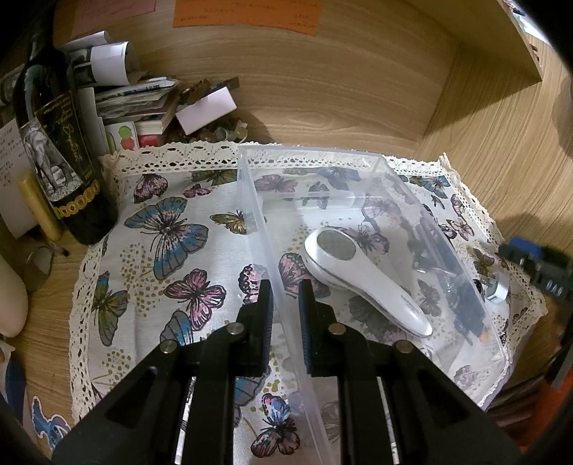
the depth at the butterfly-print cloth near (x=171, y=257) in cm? 18.2 cm
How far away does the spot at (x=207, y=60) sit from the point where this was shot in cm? 22.9 cm
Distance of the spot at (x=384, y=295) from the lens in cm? 16.5 cm
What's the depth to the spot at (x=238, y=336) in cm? 7.4 cm
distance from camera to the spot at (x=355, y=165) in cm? 23.8 cm
